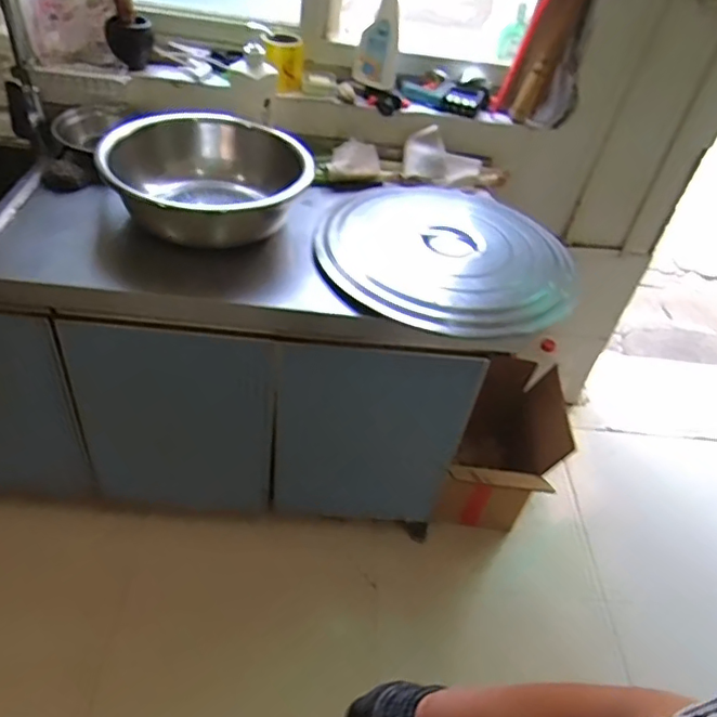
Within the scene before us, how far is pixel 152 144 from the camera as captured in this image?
1.182m

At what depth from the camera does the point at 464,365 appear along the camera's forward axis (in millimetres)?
1206

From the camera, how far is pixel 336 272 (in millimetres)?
1145

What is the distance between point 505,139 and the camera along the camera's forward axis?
1.681 m

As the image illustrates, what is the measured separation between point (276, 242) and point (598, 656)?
128.8cm

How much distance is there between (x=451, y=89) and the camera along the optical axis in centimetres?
151.8

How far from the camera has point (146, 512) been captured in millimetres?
1460

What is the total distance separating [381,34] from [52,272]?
902 millimetres

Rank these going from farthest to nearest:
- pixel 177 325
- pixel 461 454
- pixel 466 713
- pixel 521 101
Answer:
pixel 461 454 > pixel 521 101 > pixel 177 325 > pixel 466 713

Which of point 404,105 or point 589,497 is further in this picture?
point 589,497

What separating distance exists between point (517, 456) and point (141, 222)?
58.58 inches

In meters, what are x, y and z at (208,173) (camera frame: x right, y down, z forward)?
(-0.305, -0.374, 1.256)

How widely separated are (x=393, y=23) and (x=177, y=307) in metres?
0.820

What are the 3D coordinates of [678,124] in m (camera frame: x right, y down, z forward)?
(0.804, -0.588, 1.575)

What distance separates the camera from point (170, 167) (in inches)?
48.12

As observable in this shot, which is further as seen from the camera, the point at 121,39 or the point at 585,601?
the point at 585,601

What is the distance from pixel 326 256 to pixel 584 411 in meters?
1.571

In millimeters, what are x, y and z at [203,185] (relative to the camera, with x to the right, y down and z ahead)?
(-320, -355, 1270)

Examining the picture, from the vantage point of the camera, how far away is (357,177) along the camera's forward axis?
1.419m

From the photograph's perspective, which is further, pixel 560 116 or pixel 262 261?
pixel 560 116

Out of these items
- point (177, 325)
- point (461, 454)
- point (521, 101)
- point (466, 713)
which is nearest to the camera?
point (466, 713)

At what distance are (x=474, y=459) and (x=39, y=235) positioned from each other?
138.0cm

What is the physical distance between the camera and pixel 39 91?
49.91 inches
